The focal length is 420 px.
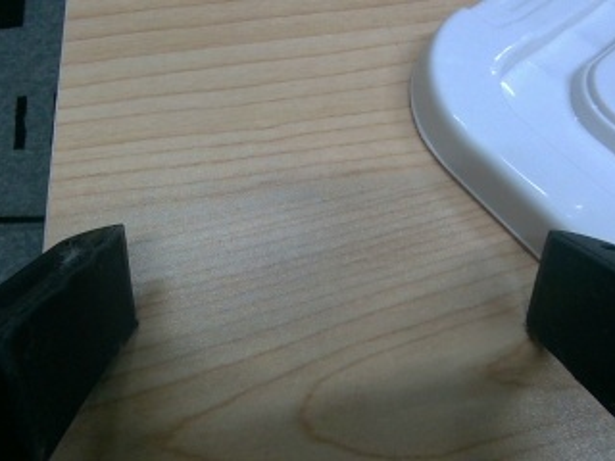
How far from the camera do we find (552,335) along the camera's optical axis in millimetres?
82

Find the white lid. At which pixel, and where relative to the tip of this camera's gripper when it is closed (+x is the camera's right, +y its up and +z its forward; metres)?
(577,116), offset (0.069, 0.039, 0.003)

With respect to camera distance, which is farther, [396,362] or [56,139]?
[56,139]

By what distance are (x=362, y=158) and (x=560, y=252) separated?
0.187ft

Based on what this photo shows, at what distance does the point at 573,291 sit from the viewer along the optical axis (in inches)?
3.02

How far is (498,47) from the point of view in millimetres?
121

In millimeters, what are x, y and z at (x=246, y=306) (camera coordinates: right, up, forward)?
(-15, -18, 100)

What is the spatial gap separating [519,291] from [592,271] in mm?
33

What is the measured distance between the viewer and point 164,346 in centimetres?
9.6

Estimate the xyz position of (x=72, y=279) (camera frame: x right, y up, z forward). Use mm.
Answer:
(-37, -8, 64)

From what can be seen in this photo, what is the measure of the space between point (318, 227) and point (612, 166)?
0.079 m

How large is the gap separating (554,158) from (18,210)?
92.4 centimetres

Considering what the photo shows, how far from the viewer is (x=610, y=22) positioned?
5.29 inches

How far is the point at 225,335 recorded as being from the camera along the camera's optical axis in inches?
3.83

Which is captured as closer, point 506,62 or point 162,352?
point 162,352

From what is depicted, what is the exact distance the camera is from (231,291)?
4.00 inches

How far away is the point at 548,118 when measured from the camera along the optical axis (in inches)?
4.65

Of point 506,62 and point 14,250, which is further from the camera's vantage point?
point 14,250
